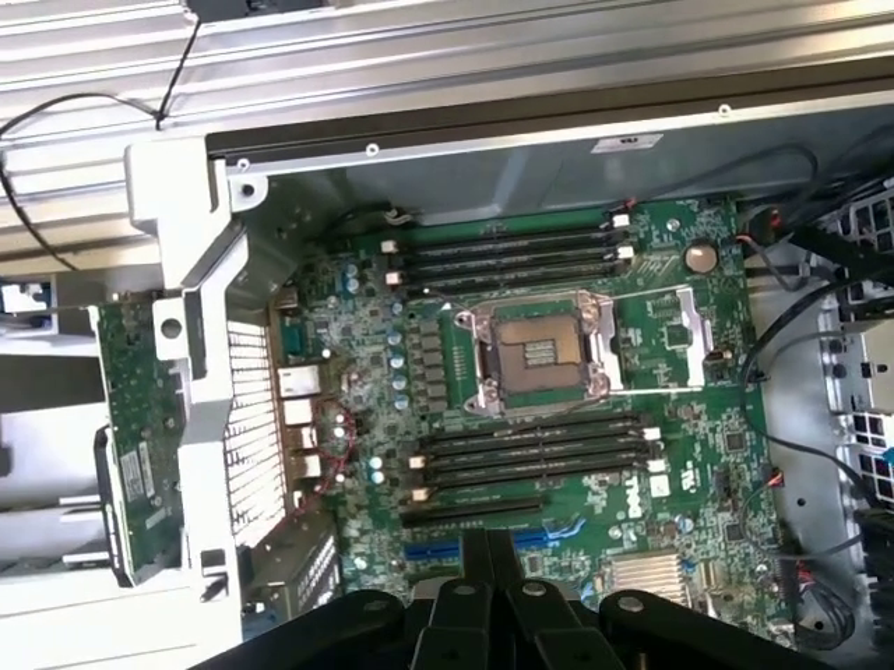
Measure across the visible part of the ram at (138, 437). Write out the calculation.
Physical size ~ 15.9 cm
Endpoints: (137, 584), (140, 300)
Size in pixels = sqrt((140 - 137)**2 + (584 - 300)**2) = 284 px
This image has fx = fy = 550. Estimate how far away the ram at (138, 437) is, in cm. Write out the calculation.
Depth = focal length * physical size / size in pixels = 550 * 15.9 / 284 = 30.8 cm
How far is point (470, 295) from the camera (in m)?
0.359
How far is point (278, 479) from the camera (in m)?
0.312
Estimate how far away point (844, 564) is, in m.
0.353
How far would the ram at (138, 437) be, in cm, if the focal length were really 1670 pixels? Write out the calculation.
Depth = focal length * physical size / size in pixels = 1670 * 15.9 / 284 = 93.5 cm
